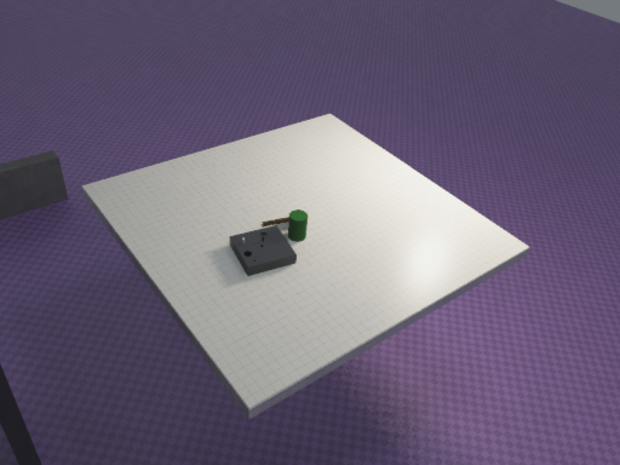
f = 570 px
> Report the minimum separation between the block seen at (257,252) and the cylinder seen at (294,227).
0.8 inches
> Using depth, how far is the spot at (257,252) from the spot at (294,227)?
4.0 inches
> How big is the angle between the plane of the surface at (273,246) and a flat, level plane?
0°
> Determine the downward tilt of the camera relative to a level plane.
39°
